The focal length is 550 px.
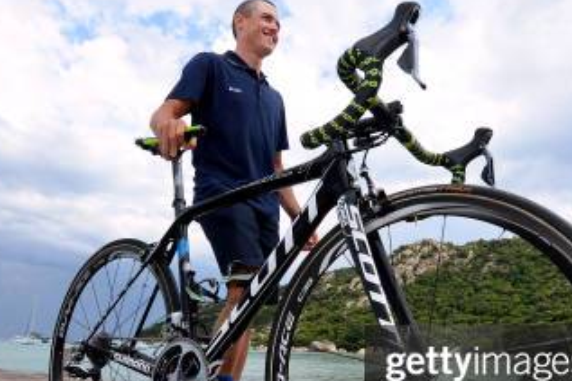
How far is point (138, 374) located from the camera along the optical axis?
2.65 m

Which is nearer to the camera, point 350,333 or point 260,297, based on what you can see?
point 350,333

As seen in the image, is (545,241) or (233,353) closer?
(545,241)

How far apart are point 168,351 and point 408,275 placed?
1.19m

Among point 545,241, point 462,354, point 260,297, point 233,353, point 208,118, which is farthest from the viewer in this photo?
point 208,118

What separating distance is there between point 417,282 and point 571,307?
0.57 m

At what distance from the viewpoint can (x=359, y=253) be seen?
1.78m

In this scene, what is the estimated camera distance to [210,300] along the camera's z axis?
2.61m

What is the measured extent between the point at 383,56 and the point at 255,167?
148 centimetres

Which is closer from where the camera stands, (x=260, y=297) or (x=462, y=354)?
(x=462, y=354)

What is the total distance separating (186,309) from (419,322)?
48.2 inches

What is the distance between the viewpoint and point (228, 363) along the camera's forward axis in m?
2.73

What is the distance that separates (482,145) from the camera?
81.9 inches

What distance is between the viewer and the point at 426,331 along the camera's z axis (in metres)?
1.75

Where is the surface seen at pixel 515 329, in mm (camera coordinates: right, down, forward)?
(762, 466, 1831)

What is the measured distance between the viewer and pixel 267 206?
121 inches

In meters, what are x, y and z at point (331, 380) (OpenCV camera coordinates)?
(0.21, 0.87, 2.46)

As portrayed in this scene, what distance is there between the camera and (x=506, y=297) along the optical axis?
79.9 inches

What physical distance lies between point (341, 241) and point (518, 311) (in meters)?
0.61

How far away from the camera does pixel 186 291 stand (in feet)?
8.56

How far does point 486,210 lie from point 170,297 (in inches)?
66.1

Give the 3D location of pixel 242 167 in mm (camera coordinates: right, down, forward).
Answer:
(-246, -123, 3139)

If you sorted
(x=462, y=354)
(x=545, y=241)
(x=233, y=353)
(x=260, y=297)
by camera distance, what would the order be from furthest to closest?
(x=233, y=353) → (x=260, y=297) → (x=462, y=354) → (x=545, y=241)
